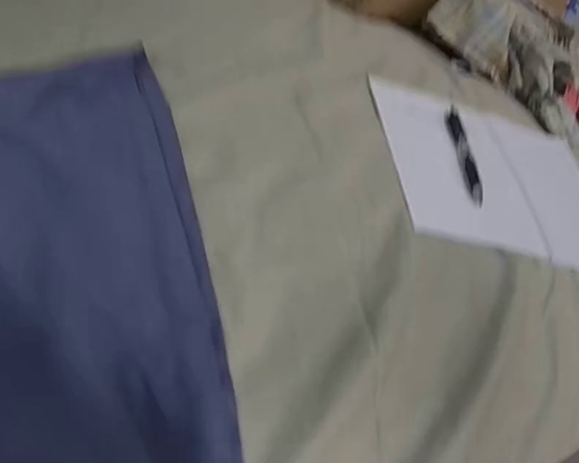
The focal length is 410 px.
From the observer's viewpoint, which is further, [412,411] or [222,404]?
[412,411]

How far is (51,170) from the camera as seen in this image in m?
0.237

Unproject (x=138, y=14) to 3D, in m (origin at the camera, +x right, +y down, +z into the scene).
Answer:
(-0.146, -0.249, 0.411)

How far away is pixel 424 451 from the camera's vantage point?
199mm

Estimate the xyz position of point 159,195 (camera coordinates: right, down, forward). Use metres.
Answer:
(-0.078, -0.023, 0.245)

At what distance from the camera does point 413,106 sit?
1.327 ft

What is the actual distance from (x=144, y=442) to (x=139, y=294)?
0.249 ft

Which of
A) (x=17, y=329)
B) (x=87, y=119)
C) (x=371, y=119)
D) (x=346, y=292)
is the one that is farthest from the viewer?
(x=371, y=119)

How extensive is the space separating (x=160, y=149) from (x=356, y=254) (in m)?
0.145

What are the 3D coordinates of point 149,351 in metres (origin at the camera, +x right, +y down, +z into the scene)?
(-0.065, 0.057, 0.183)

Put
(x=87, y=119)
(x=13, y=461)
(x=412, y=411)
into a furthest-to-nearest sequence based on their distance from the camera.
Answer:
(x=87, y=119), (x=412, y=411), (x=13, y=461)

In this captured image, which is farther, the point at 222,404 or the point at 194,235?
the point at 194,235

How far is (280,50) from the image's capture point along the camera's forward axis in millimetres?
406

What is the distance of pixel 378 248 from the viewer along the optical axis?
0.879ft

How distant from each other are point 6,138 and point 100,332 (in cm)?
17.6

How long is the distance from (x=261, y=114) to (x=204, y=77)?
2.58 inches

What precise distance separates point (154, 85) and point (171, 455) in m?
0.278

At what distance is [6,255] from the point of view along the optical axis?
7.49 inches

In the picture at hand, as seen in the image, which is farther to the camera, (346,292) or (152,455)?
(346,292)

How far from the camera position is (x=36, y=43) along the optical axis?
13.44 inches

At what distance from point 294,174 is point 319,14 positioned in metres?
0.325

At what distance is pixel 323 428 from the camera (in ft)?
0.614

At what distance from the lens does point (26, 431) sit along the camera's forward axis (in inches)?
5.54
